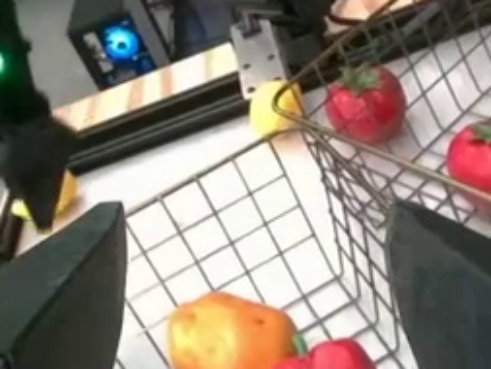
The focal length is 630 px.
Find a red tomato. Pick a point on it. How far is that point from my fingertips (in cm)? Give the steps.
Where the fingertips would meet: at (256, 235), depth ≈ 11.0 cm
Red tomato: at (367, 107), depth ≈ 54.5 cm
Forward = object depth - fingertip depth = 54.5 - 11.0 = 43.5 cm
Right of the fingertips ≈ 13.7 cm
Down from the fingertips ≈ -3.4 cm
Distance = √(forward² + right² + down²) = √(43.5² + 13.7² + (-3.4)²) = 45.7 cm
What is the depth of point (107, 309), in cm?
9.0
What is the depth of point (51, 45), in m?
3.427
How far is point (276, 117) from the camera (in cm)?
61.4
